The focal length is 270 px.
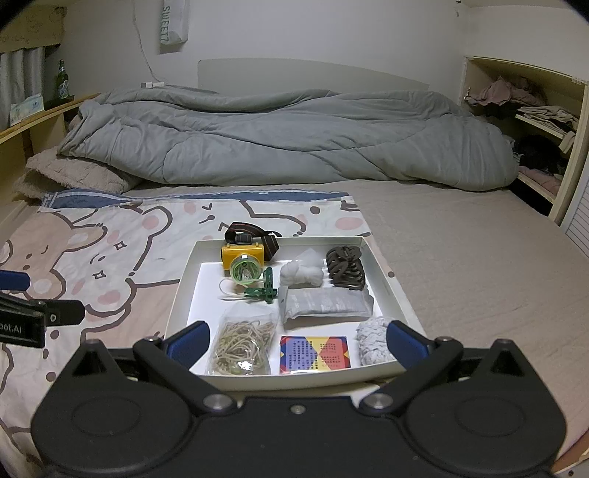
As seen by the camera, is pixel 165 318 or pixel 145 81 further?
pixel 145 81

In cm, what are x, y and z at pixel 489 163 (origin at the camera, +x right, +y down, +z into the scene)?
(77.2, -37.6, 88.0)

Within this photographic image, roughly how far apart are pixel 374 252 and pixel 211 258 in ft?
1.031

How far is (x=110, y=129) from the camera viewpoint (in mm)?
665

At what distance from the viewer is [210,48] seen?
3.169ft

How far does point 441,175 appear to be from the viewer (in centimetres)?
87.5

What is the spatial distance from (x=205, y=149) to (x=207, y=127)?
0.401 ft

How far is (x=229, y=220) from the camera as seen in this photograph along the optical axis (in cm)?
60.7

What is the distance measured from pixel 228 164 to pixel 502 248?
84.9 centimetres

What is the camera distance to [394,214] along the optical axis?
730mm

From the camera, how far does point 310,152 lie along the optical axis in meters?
0.828

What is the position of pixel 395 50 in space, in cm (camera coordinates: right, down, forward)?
(48.2, -103.5, 103.6)

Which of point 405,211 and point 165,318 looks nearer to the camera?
point 165,318

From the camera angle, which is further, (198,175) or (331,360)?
(198,175)

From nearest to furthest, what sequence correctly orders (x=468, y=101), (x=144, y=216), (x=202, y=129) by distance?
(x=144, y=216)
(x=202, y=129)
(x=468, y=101)

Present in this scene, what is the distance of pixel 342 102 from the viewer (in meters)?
1.013

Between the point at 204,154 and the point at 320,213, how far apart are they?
427mm

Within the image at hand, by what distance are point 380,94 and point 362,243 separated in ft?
2.885

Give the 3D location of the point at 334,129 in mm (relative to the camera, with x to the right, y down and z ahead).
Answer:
(113, -423, 845)

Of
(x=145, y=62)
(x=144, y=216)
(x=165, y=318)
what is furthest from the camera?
(x=145, y=62)

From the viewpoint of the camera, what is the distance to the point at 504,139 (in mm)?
870

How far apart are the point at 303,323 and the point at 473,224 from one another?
0.652 m

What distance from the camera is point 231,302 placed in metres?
0.429
